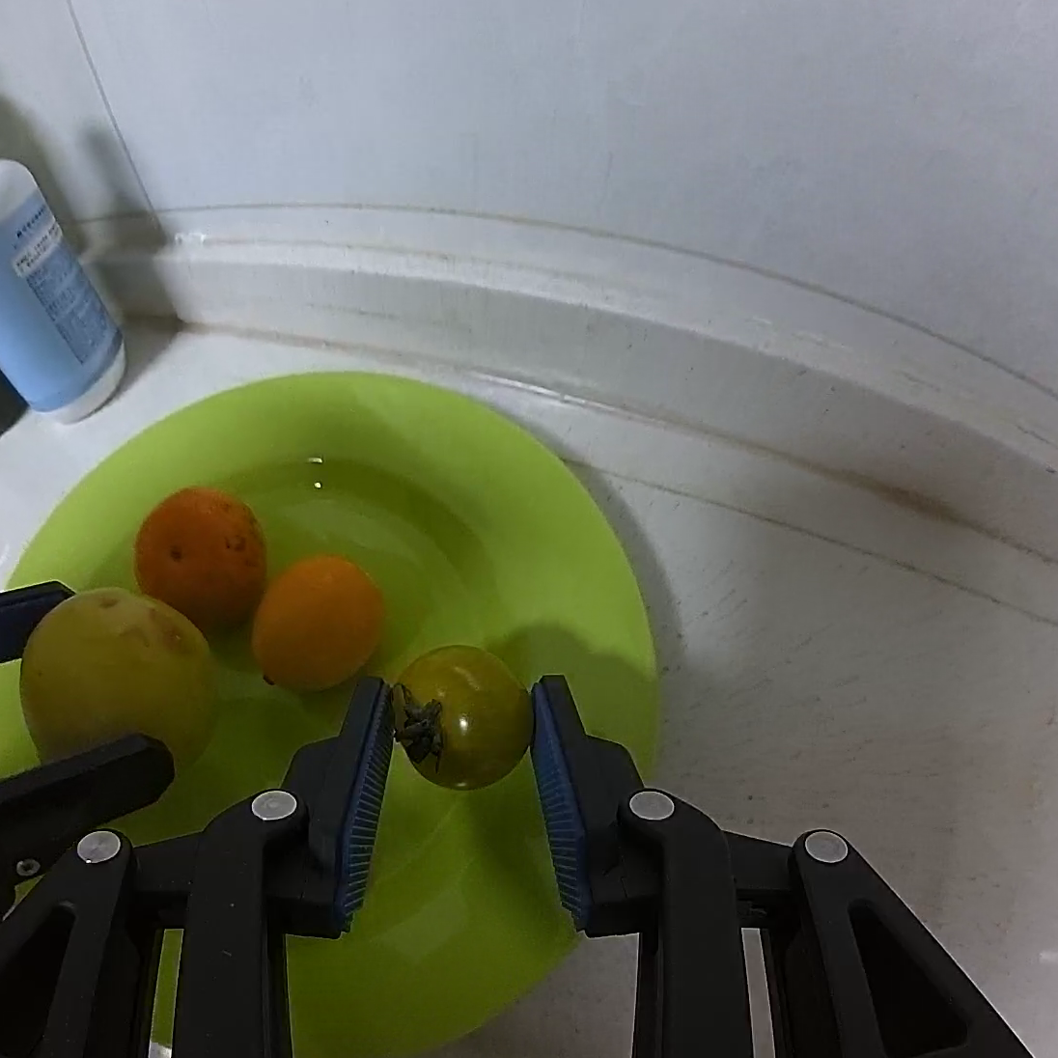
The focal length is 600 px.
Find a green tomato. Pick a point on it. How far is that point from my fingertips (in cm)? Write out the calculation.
Where the fingertips would meet: pixel (464, 694), depth ≈ 12.9 cm
Green tomato: pixel (467, 719), depth ≈ 10.6 cm
Ahead = object depth - fingertip depth = 10.6 - 12.9 = -2.3 cm
Right of the fingertips ≈ 0.0 cm
Down from the fingertips ≈ -0.2 cm
Straight-line distance = sqrt(ahead^2 + right^2 + down^2) = sqrt((-2.3)^2 + 0.0^2 + (-0.2)^2) = 2.3 cm
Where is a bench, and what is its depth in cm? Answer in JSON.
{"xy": [885, 690], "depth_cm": 14.3}
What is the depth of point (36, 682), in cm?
10.3
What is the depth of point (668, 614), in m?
0.166
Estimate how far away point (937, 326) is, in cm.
13.2
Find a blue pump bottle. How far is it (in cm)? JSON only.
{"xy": [17, 283], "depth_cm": 17.7}
